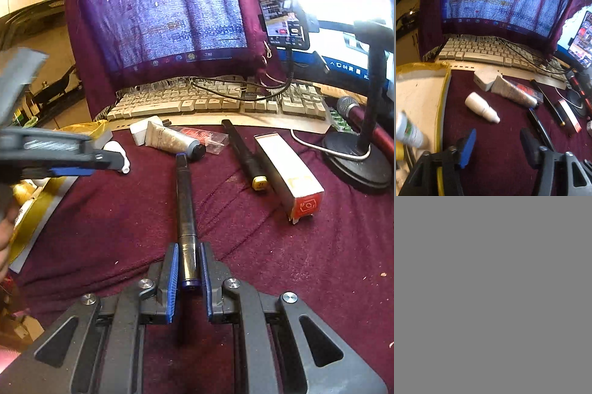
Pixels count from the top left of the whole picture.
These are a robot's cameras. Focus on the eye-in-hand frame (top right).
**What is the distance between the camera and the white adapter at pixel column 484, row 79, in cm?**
18.1

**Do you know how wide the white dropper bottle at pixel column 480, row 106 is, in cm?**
2.4

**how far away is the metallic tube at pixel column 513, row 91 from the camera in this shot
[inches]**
7.2

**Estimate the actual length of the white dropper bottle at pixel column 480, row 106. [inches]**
2.6

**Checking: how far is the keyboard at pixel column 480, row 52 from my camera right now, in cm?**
22.6

